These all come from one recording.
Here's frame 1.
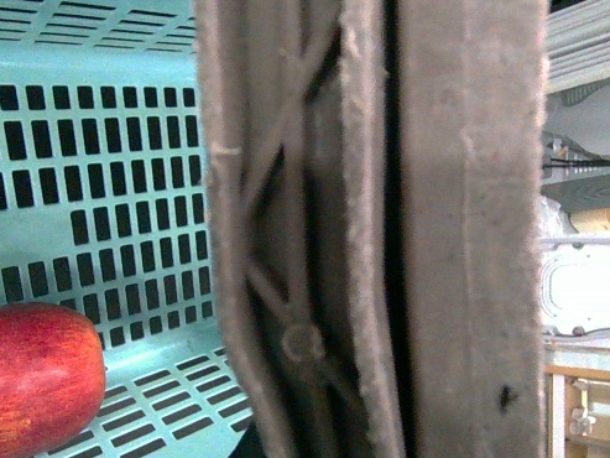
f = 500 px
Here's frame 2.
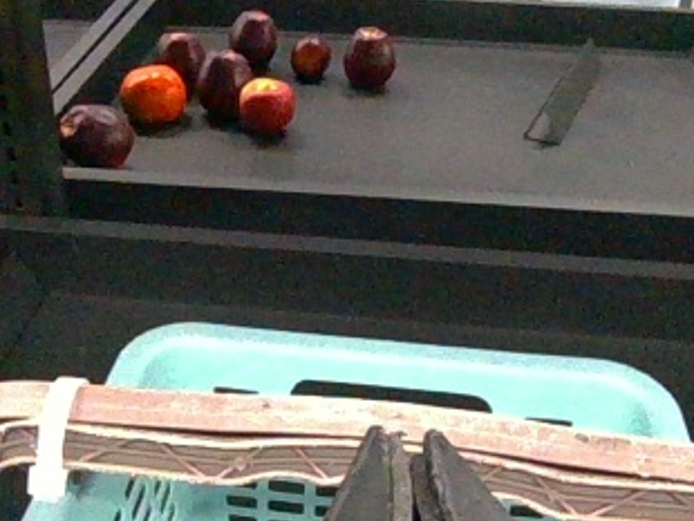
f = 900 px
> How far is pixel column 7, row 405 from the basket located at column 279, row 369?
21.6 centimeters.
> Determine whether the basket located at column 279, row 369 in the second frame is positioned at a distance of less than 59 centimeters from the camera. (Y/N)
Y.
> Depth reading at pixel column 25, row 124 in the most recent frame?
75.2 centimeters.
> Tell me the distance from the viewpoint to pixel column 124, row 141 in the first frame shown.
29.7 centimeters.
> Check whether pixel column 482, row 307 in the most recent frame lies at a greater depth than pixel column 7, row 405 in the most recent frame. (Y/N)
Y.
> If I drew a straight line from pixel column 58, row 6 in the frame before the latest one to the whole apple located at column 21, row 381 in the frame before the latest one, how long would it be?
15.8 centimeters.
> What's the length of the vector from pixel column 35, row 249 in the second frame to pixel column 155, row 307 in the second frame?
11.6 centimeters.
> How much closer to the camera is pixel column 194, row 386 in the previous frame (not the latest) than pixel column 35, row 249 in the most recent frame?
45.9 centimeters.
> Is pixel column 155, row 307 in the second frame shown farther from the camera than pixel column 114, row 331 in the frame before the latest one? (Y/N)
Y.
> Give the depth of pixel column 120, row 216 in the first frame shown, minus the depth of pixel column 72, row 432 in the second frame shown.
4.6 centimeters.
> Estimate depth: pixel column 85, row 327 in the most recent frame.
75.1 centimeters.
